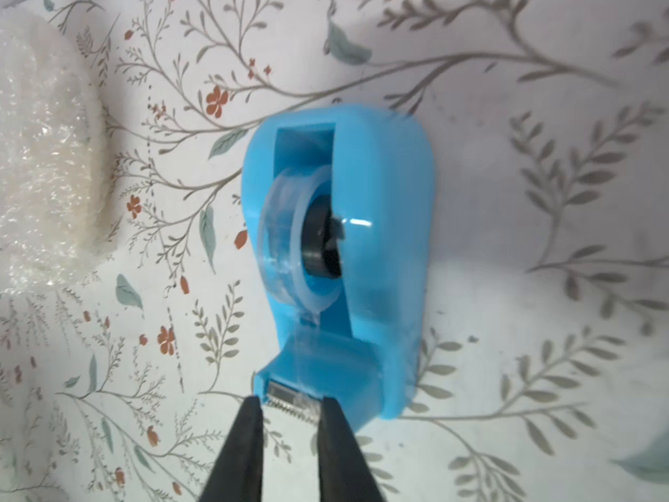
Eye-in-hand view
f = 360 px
fingertip distance (the blue tape dispenser @ (338, 188)) - 0.060 meters
fingertip distance (the bubble wrap @ (15, 172)) - 0.227 meters
